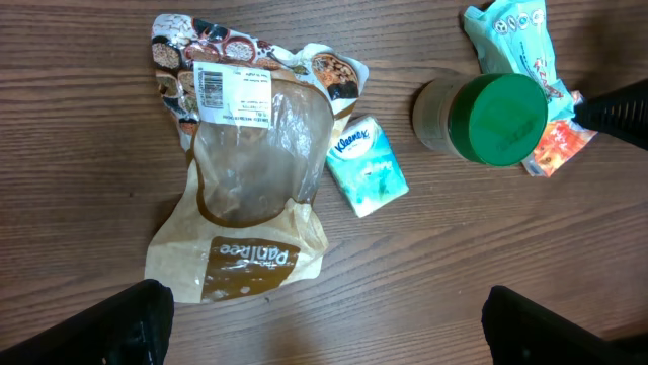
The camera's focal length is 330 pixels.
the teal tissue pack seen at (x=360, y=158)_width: 0.05 m
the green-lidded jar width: 0.06 m
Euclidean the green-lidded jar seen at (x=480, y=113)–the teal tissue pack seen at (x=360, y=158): 0.09 m
